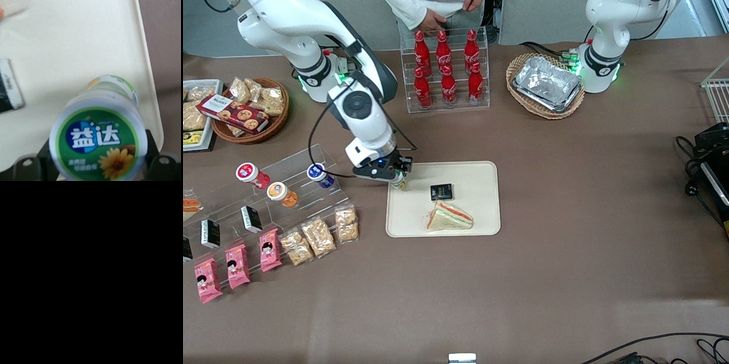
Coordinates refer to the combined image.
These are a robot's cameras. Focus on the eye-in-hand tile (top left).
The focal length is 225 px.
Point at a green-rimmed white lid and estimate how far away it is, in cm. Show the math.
Position in the image: (98, 148)
Endpoints: (59, 173), (138, 111)
Apparent size = √((138 - 59)² + (173 - 111)²) = 100 px
Real size ≈ 5.5 cm
Depth = focal length × real size / apparent size = 225 × 5.5 / 100 = 12.4 cm
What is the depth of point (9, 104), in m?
0.231
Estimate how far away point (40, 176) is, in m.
0.099
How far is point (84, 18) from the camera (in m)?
0.243
